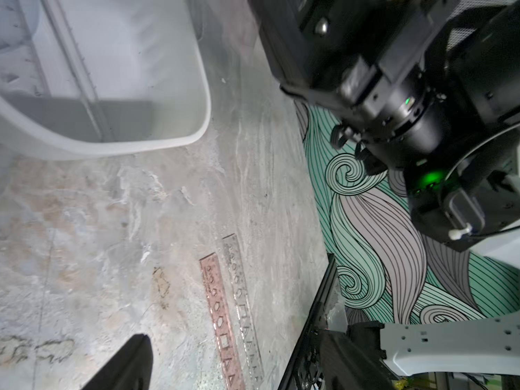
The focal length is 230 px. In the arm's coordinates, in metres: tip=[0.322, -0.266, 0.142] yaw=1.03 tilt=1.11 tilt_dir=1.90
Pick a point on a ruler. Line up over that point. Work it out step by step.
Ruler: at (231, 245)
Where the gripper would land: (92, 317)
Gap right in the picture ≈ 0.166 m
Gap up in the picture ≈ 0.071 m
Picture right, in the arm's axes = (cos(yaw), sin(yaw)) = (cos(1.03), sin(1.03)) = (0.515, 0.857)
Picture up, in the arm's axes = (-sin(yaw), cos(yaw)) = (-0.857, 0.515)
Move = gap right * picture right + gap up * picture up = 0.166 * (0.515, 0.857) + 0.071 * (-0.857, 0.515) = (0.025, 0.179) m
New position = tip + move = (0.322, -0.266) + (0.025, 0.179) = (0.347, -0.087) m
Distance to move = sqrt(0.025^2 + 0.179^2) = 0.181 m
Lined up already (within 0.02 m)? 0.181 >= 0.02, so no
